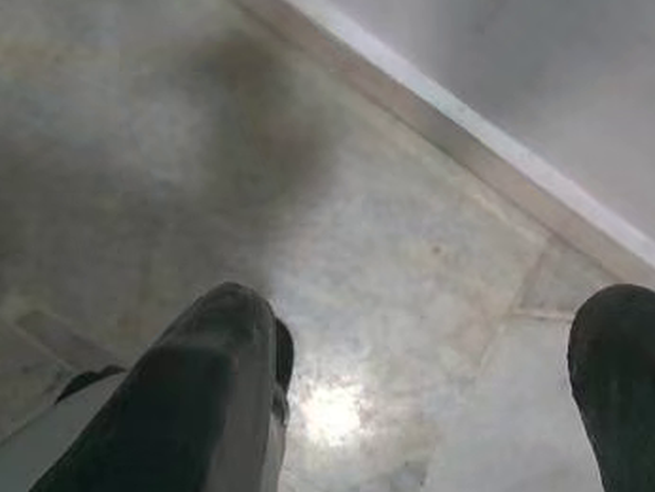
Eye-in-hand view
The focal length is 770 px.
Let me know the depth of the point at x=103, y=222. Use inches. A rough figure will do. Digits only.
25
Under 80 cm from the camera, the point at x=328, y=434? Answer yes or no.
yes
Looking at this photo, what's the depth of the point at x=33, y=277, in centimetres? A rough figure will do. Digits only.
63
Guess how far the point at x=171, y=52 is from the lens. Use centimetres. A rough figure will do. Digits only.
64
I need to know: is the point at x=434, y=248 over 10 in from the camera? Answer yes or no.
yes
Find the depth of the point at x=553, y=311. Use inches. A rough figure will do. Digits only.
25
